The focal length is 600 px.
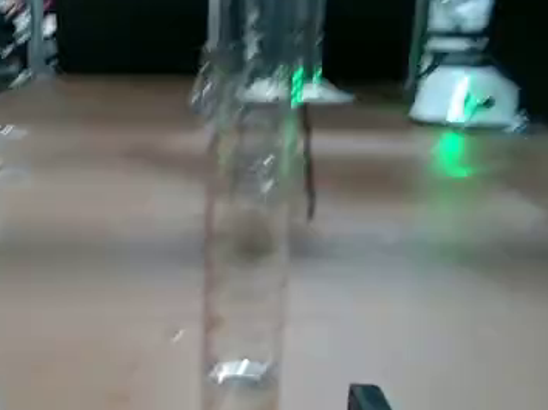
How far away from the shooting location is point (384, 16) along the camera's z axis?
1846 mm

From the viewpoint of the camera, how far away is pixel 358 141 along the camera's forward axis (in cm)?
105.8

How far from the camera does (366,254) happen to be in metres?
0.583

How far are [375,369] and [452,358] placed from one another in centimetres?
5.8

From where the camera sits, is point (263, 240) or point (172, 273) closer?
point (263, 240)

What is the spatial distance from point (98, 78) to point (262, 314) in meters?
1.634

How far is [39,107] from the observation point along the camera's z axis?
1.232m

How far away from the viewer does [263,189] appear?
19.8 centimetres

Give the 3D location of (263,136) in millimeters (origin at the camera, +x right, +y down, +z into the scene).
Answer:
(-4, -22, 191)

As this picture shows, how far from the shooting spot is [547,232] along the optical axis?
2.203 feet

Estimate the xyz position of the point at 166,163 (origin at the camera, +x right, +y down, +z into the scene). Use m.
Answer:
(-0.154, -0.060, 0.848)

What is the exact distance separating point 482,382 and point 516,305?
0.128 meters

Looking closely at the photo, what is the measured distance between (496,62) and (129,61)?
3.469 feet

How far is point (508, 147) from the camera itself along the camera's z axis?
3.484 ft

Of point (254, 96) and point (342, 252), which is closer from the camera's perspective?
point (254, 96)

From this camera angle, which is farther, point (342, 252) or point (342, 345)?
point (342, 252)

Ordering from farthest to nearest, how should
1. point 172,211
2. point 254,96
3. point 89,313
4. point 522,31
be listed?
point 522,31
point 172,211
point 89,313
point 254,96

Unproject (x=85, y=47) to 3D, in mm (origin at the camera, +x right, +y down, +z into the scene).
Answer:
(-573, -483, 1775)

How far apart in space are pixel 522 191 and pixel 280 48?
711mm

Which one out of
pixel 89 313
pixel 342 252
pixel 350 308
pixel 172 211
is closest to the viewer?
pixel 89 313

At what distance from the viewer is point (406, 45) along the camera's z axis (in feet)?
6.179

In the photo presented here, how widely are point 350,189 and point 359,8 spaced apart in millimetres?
1206

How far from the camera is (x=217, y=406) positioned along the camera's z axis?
0.766 ft
